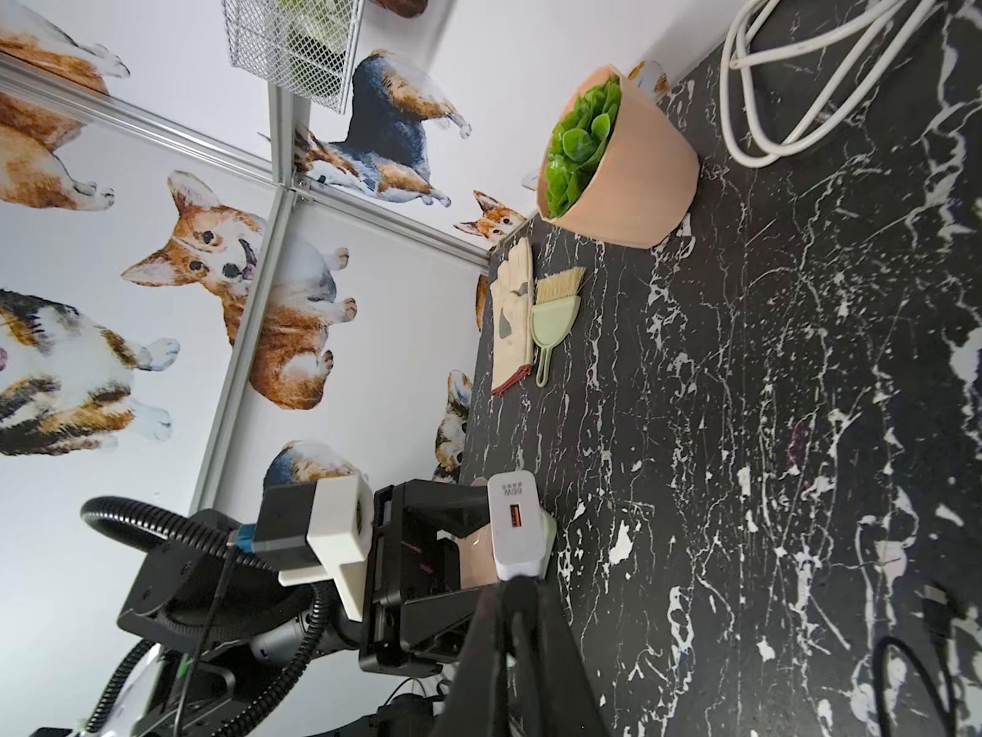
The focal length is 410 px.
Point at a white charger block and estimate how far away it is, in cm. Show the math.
Location: (514, 505)
Edge pixels: (491, 529), (541, 522)
Size in the image = sqrt((541 - 491)^2 + (529 - 522)^2) = 50 px
True size ≈ 2.7 cm
Distance = focal length * true size / size in the image = 410 * 2.7 / 50 = 22.1 cm
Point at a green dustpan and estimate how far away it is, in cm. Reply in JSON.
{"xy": [555, 315], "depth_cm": 60.4}
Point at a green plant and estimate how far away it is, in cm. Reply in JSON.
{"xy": [583, 131], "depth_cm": 35.1}
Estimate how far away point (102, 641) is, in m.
0.604
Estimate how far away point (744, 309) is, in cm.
34.2
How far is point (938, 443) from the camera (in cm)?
22.1
